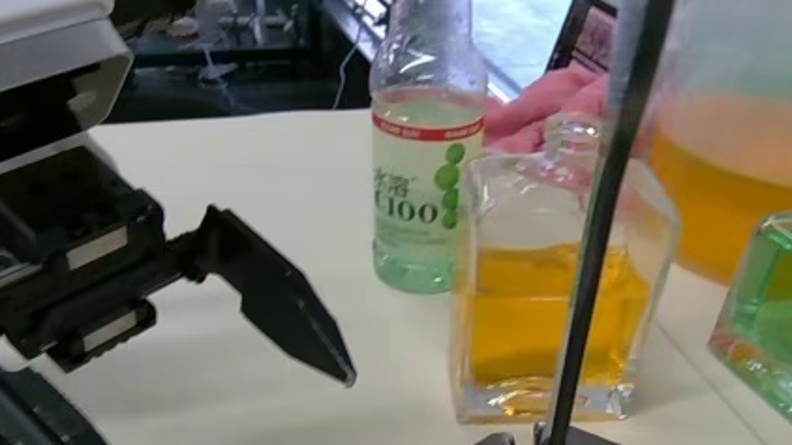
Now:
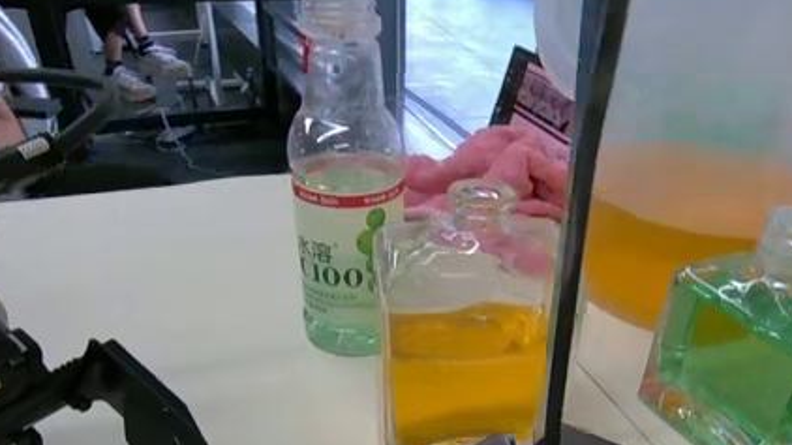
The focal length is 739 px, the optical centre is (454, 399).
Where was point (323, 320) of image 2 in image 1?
[394, 255]
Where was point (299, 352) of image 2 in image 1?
[367, 286]
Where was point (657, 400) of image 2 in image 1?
[726, 352]
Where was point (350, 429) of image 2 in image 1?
[420, 364]
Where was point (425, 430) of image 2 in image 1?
[498, 368]
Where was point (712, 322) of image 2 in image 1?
out of view
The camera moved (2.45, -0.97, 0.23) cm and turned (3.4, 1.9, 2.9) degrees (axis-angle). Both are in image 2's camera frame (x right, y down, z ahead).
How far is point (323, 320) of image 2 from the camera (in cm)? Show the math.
In image 1: (394, 255)
Lens distortion: small
With the camera's turn undone = (394, 255) rotated by (-3.4, -1.9, -2.9) degrees = (364, 303)
Shift in x = 364 - 323 = 41 px
Pixels from centre = 364 - 454 = -90 px
Depth = (focal length · move right - pixels from centre · move ahead) / shift = (739 · 2.45 - (-90) · 0.23) / 41 = (1810.55 - (-20.7)) / 41 = 1831.25 / 41 = 44.7 cm
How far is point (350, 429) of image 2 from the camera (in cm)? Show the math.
In image 1: (420, 364)
Lens distortion: small
With the camera's turn undone = (420, 364) rotated by (-3.4, -1.9, -2.9) degrees = (395, 410)
Shift in x = 395 - 350 = 45 px
Pixels from centre = 395 - 454 = -59 px
Depth = (focal length · move right - pixels from centre · move ahead) / shift = (739 · 2.45 - (-59) · 0.23) / 45 = (1810.55 - (-13.57)) / 45 = 1824.12 / 45 = 40.5 cm
